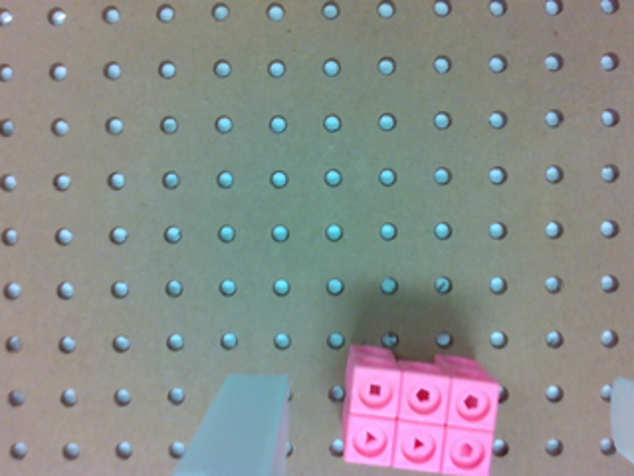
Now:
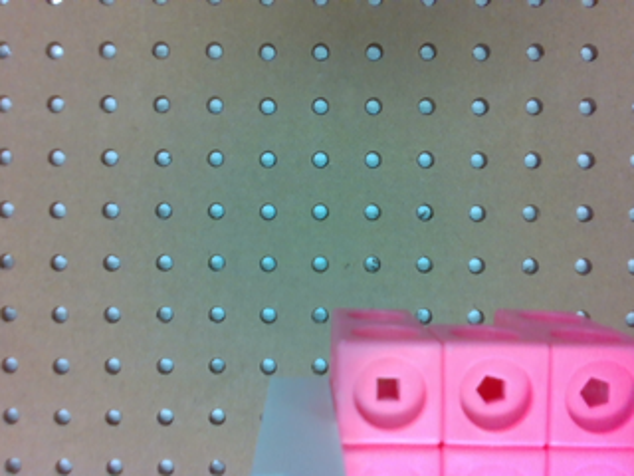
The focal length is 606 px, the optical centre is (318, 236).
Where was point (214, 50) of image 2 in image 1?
[224, 123]
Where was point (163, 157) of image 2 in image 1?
[173, 233]
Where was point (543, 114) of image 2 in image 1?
[564, 182]
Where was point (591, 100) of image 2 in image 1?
[613, 166]
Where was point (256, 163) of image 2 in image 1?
[268, 238]
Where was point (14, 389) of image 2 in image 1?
[24, 475]
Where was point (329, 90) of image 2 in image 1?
[342, 161]
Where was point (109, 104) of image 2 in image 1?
[117, 180]
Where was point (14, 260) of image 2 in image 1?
[22, 343]
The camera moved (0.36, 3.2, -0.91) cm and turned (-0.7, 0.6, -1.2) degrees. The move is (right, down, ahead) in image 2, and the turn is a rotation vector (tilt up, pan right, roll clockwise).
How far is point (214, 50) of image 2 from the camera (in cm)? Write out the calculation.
Same point in image 1: (224, 123)
Lens distortion: small
Corrected for the turn = (224, 123) rotated by (0.7, -0.6, 1.2) degrees = (220, 113)
Disparity in y = 113 − 50 = 63 px
Pixels from centre = 113 − 236 = -123 px
Depth = (focal length × move down − pixels from centre × move ahead) / disparity = (606 × 3.2 − (-123) × (-0.91)) / 63 = (1939.2 − 111.93) / 63 = 1827.27 / 63 = 29.0 cm
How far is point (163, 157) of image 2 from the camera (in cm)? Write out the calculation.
Same point in image 1: (173, 233)
Lens distortion: small
Corrected for the turn = (173, 233) rotated by (0.7, -0.6, 1.2) degrees = (166, 222)
Disparity in y = 222 − 157 = 65 px
Pixels from centre = 222 − 236 = -14 px
Depth = (focal length × move down − pixels from centre × move ahead) / disparity = (606 × 3.2 − (-14) × (-0.91)) / 65 = (1939.2 − 12.74) / 65 = 1926.46 / 65 = 29.6 cm
